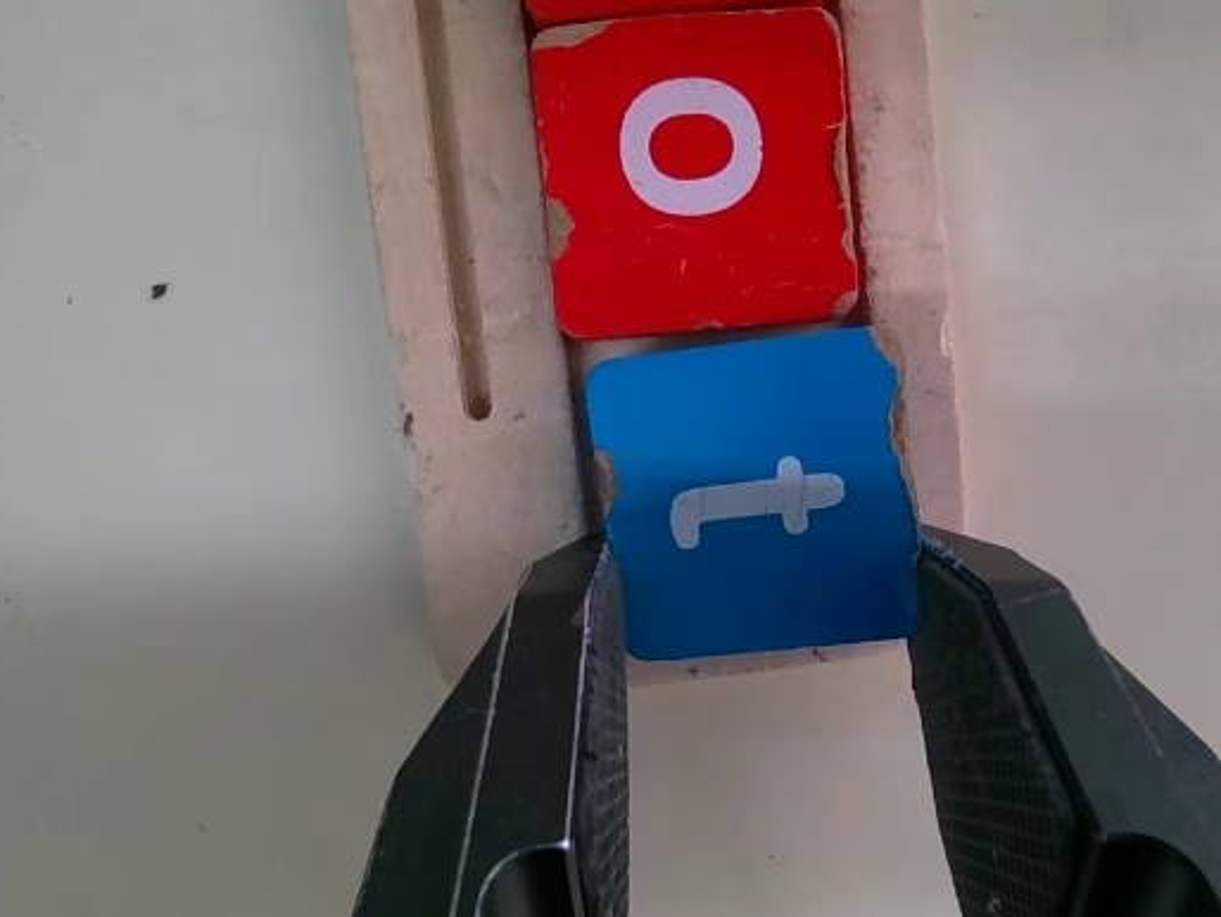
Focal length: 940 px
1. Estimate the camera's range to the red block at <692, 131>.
About 9.3 cm.
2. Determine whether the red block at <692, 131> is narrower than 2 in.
Yes.
